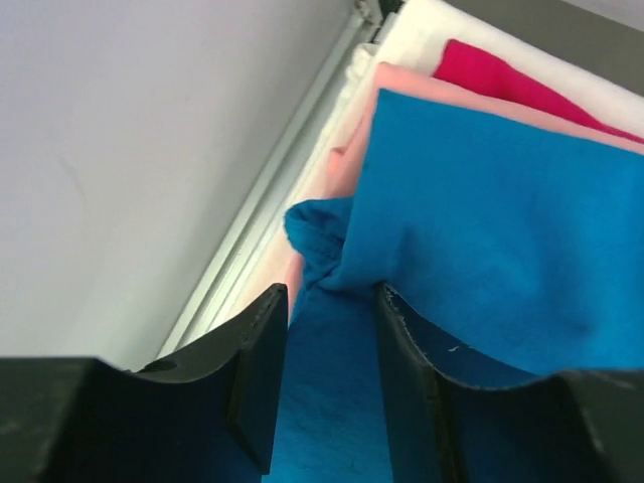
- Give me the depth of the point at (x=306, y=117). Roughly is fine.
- It's about 27 centimeters away.
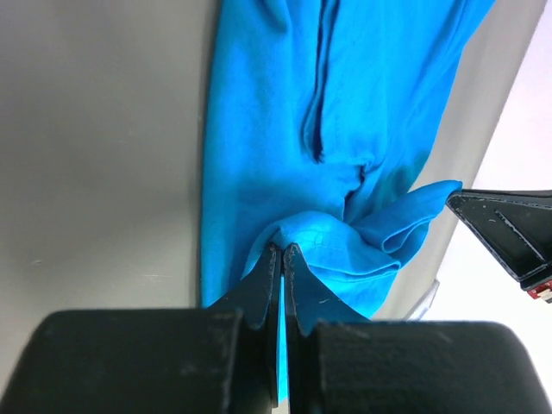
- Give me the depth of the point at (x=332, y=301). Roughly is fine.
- It's about 8 centimeters away.
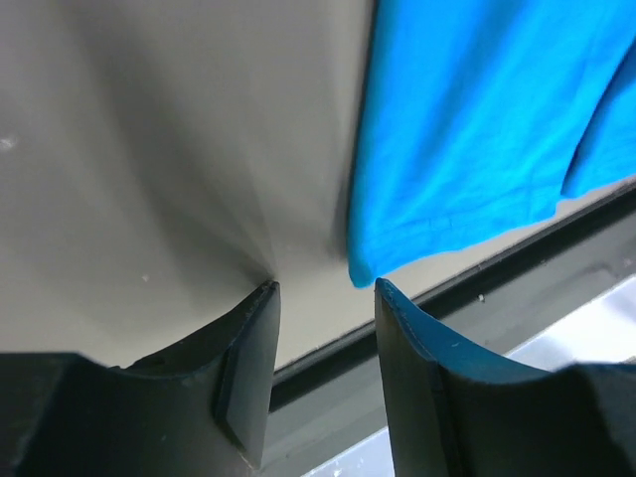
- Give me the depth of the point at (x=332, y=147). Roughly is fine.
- It's about 12 centimeters away.
